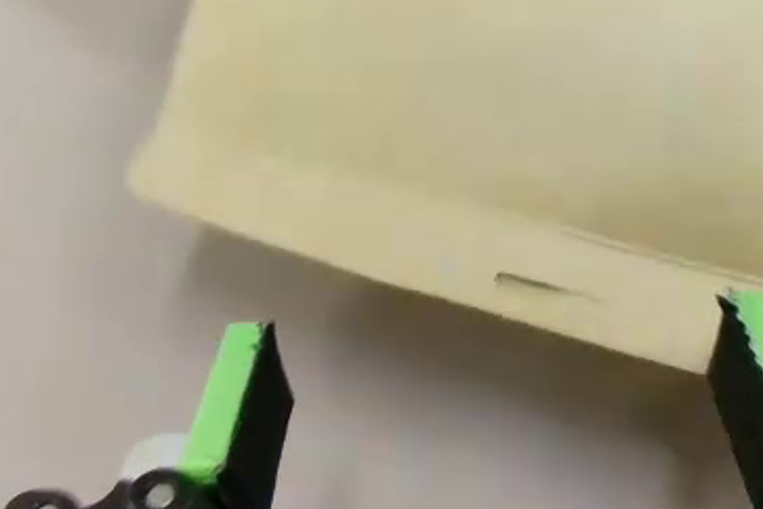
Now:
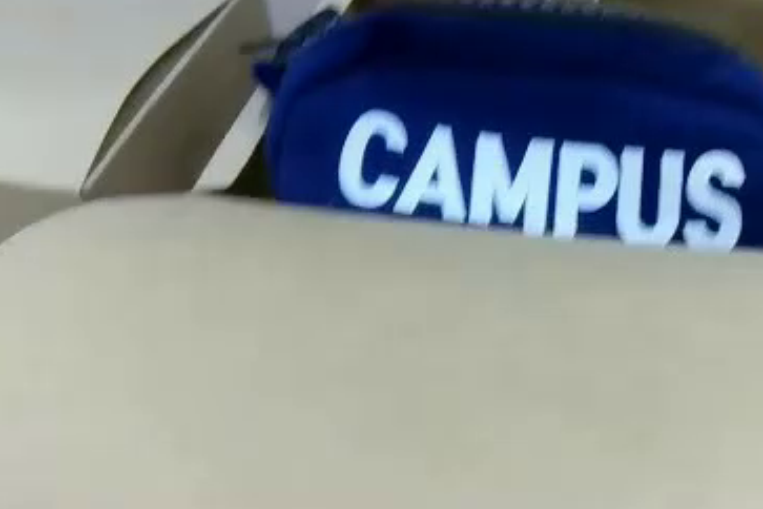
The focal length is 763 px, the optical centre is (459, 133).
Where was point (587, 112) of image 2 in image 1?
out of view
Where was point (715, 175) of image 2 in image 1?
out of view
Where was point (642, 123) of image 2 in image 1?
out of view
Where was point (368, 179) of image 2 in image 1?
out of view
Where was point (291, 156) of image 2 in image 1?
out of view
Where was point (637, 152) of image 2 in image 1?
out of view
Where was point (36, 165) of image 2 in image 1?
out of view
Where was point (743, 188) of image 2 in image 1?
out of view
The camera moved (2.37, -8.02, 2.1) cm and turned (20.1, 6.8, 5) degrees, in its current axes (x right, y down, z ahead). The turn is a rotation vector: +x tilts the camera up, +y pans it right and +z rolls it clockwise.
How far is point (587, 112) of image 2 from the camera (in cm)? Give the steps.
Match in image 1: out of view, so can't triangulate
Depth by eye: about 28.2 cm
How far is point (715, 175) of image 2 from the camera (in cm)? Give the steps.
Match in image 1: out of view, so can't triangulate
Depth by eye: about 26.7 cm
